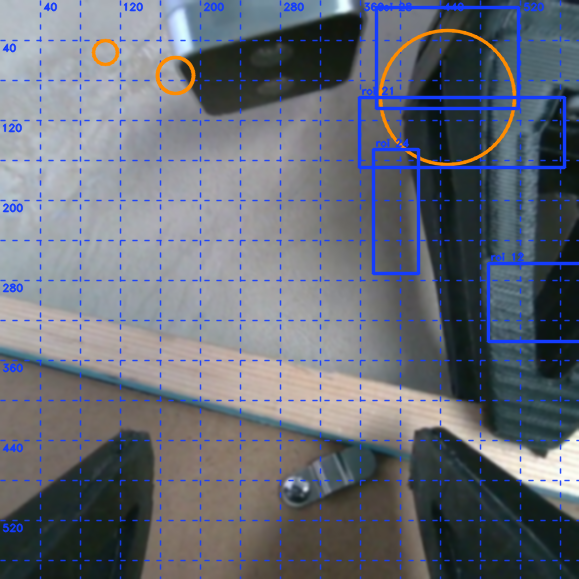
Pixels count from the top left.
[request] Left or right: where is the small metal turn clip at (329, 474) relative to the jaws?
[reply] Right.
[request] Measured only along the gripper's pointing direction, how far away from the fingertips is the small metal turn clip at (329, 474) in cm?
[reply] 1.0 centimetres.
